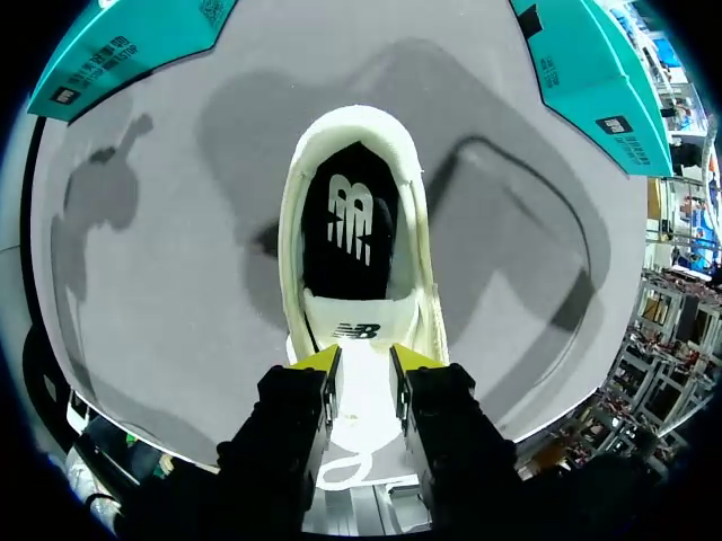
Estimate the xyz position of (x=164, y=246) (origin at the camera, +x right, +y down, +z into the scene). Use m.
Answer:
(-0.200, -0.014, 0.174)

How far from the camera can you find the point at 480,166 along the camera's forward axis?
20.4 cm

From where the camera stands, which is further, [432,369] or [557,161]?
[557,161]

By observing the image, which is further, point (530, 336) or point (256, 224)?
point (530, 336)

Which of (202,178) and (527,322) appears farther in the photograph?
(527,322)

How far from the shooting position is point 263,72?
0.157 meters

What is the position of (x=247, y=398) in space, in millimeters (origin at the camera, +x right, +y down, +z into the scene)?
(-136, 159, 217)

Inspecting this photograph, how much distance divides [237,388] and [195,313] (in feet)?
0.317

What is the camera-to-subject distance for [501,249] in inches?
8.88

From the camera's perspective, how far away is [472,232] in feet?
0.709

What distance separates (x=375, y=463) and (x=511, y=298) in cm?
31.6

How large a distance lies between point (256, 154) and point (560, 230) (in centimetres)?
35.6

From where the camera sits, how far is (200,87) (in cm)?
14.7

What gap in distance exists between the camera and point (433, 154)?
196 mm

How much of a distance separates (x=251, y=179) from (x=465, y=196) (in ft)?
0.635

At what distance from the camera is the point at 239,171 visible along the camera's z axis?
175 millimetres

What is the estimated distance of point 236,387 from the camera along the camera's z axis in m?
0.212
